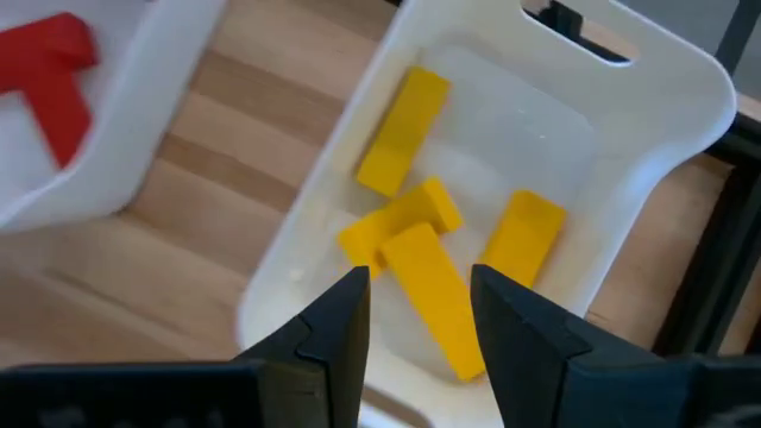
Operator: Distance from the jaw tips to the yellow bar located at (x=434, y=302) along the approach axis?
Robot: about 8.7 centimetres
Operator: To get the tool pointing straight at the yellow bar located at (x=434, y=302), which way do I go and by how much?
Robot: right by 1.5 centimetres, down by 6.4 centimetres
